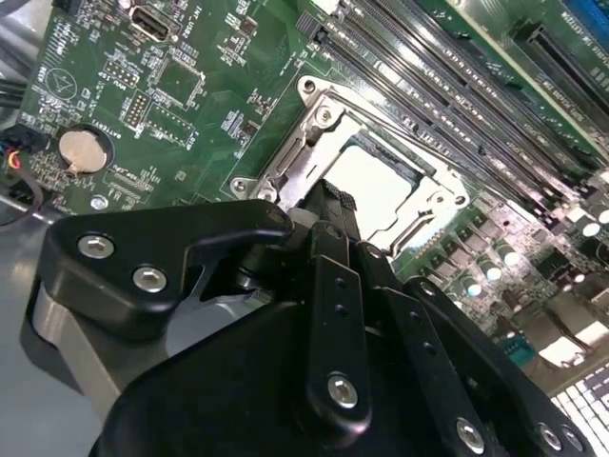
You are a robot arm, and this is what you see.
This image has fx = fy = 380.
Estimate the real-world distance between pixel x=76, y=43 and pixel x=47, y=109. [centimeters] A rough figure will do. Don't use digits.
three centimetres
please estimate depth for pixel x=110, y=65
[centimeters] A rough figure will do. Don't use digits.
fifteen centimetres
Which is the more faraway one, pixel x=76, y=43 or pixel x=423, y=418?
pixel x=76, y=43
Of pixel x=600, y=192 and pixel x=447, y=385, which is a longer way from the camera?
pixel x=600, y=192
what is distance of pixel x=47, y=109 to the camera
[centimeters] A rough figure will do. Don't use digits.
sixteen centimetres
How far away from the viewer does pixel x=577, y=153 sit (centimeters)? A rough figure will do. Don't use digits.
eighteen centimetres
